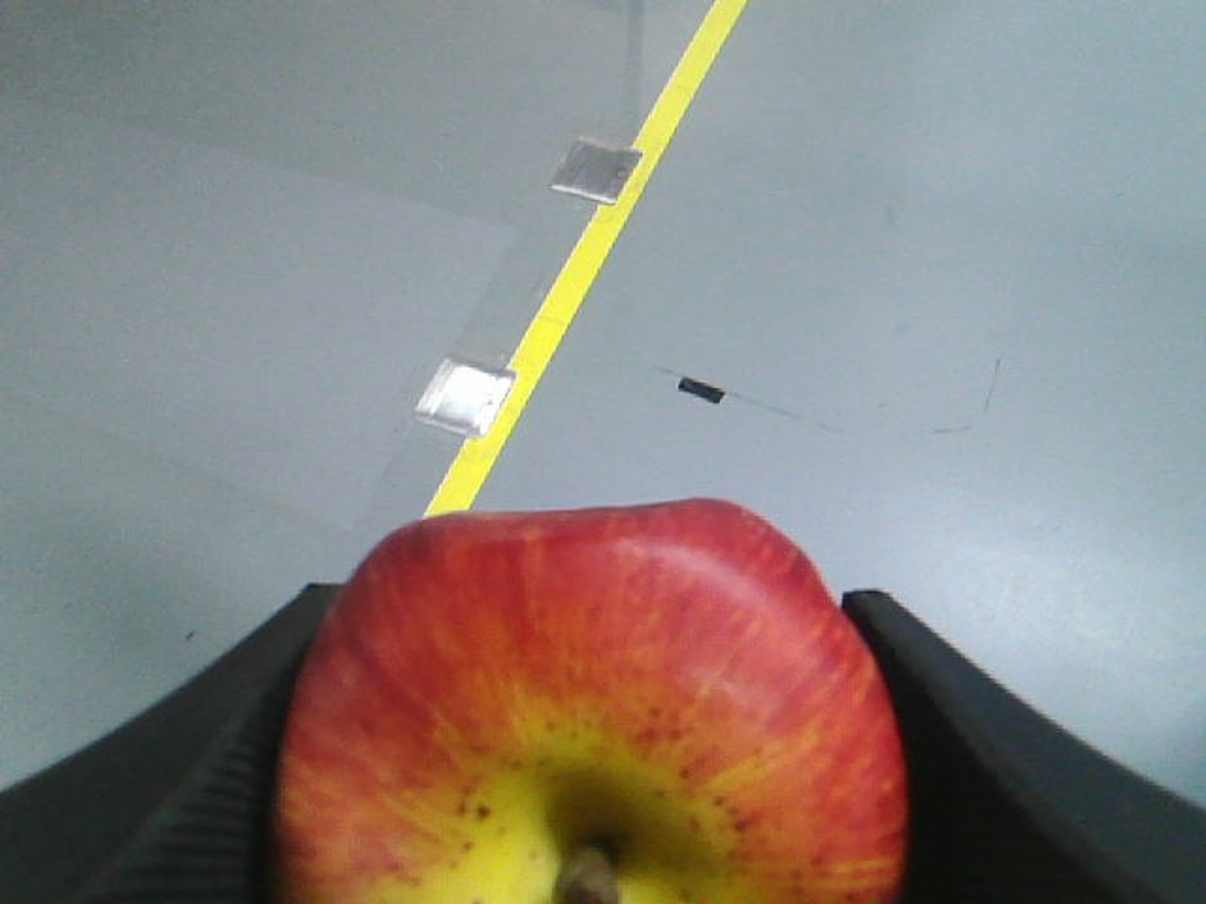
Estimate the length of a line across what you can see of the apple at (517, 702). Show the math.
Physical size: about 6.3 cm
Opposite edges: (293, 702), (890, 702)
Size in the image = 890 - 293 = 597 px
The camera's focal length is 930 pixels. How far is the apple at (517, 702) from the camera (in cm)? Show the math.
Depth = focal length * physical size / size in the image = 930 * 6.3 / 597 = 9.8 cm
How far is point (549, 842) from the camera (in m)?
0.098
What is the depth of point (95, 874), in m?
0.064
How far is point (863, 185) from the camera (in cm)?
142.7
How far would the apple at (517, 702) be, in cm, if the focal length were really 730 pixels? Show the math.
Depth = focal length * physical size / size in the image = 730 * 6.3 / 597 = 7.7 cm
